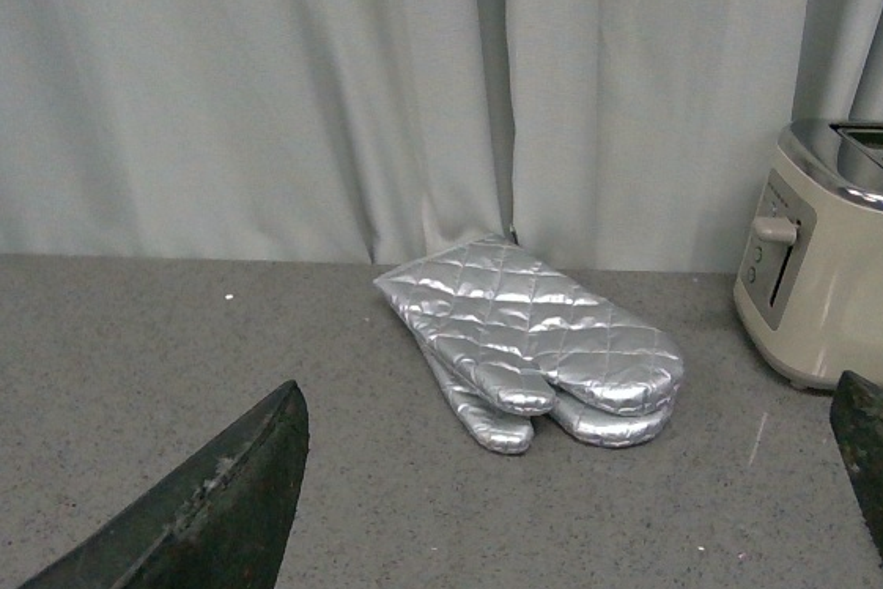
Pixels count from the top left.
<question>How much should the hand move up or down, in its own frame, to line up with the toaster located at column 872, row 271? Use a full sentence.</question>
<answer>The TCP, moving up or down in the gripper's frame to center on the toaster located at column 872, row 271, needs to go 14.9 cm down.</answer>
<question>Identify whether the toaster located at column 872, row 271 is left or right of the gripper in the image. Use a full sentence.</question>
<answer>Aligning the TCP with the toaster located at column 872, row 271 requires a shift to the right.</answer>
